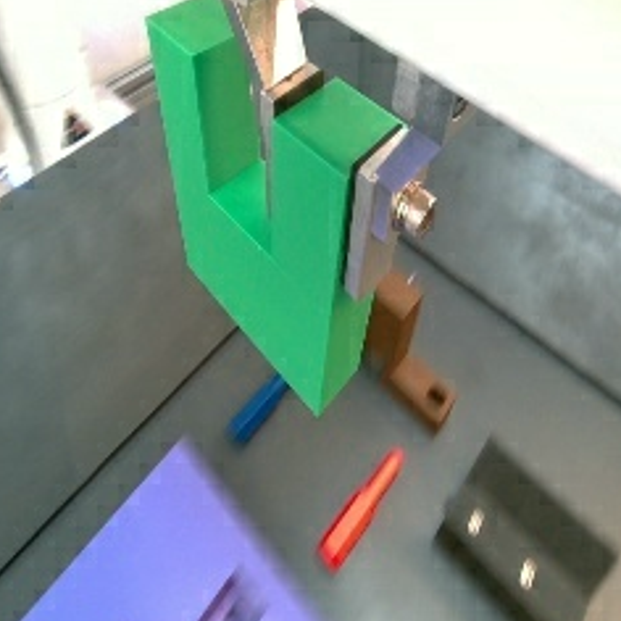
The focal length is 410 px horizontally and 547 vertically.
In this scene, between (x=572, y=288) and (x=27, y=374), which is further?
(x=572, y=288)

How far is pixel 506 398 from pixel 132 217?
42.6cm

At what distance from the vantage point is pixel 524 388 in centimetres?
46.2

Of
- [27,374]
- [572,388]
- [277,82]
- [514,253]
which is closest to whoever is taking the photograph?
[277,82]

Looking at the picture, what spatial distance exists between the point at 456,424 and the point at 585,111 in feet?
1.347

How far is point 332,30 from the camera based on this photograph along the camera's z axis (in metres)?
0.565

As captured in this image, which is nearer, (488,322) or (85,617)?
(85,617)

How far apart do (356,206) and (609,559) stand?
1.210 feet

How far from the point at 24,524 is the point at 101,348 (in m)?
0.135

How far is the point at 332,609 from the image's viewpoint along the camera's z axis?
35.0 centimetres

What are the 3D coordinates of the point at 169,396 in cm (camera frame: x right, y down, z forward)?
(-15.5, 7.1, 44.8)

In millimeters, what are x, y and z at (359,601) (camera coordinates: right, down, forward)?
(42, 189, 354)

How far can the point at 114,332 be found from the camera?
410mm

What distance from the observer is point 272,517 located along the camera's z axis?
0.388 m

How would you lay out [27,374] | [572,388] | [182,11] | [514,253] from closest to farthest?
[182,11] → [27,374] → [572,388] → [514,253]

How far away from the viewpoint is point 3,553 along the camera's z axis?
1.164 feet

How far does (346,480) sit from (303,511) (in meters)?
0.048

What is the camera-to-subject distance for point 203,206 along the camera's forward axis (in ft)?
0.626

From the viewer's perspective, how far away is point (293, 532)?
0.381 metres

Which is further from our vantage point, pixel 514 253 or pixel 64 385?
pixel 514 253

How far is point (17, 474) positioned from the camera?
0.361m

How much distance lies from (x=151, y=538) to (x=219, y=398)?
0.144m

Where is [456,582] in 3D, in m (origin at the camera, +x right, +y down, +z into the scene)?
(0.129, 0.181, 0.363)
